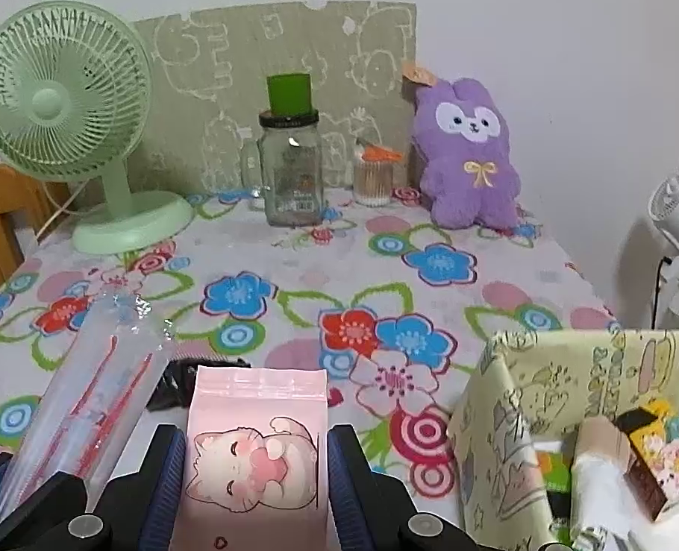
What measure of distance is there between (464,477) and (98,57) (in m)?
0.474

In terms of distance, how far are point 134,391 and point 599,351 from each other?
0.796ft

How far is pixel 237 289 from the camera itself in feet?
1.480

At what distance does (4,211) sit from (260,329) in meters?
0.568

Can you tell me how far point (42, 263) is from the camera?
0.510 m

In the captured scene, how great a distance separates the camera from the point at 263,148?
1.737 ft

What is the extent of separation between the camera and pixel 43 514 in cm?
8.8

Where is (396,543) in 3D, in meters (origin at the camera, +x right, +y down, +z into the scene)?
(0.012, 0.047, 0.072)

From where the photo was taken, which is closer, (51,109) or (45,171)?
(51,109)

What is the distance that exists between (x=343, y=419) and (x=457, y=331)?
0.469 ft

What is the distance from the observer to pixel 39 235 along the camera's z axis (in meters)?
0.647

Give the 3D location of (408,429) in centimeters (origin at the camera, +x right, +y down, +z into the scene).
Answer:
(5.0, 10.5, 30.4)

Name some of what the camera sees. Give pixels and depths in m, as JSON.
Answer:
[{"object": "bin", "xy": [504, 408], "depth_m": 0.198}]

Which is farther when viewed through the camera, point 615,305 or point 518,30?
point 615,305

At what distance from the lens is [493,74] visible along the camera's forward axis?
0.620 meters

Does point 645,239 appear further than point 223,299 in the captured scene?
Yes

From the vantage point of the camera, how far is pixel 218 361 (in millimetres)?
349

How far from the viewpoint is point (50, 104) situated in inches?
14.78
